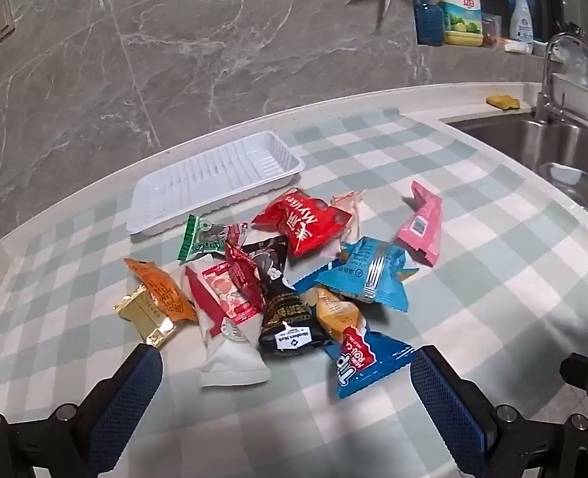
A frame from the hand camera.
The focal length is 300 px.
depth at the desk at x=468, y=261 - 27.3 centimetres
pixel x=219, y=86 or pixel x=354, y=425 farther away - Pixel x=219, y=86
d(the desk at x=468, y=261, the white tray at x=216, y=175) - 42.0 centimetres
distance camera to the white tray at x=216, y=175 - 51.9 centimetres
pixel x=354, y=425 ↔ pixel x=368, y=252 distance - 12.9 centimetres
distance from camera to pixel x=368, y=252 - 23.0 centimetres
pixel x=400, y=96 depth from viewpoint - 60.9 centimetres
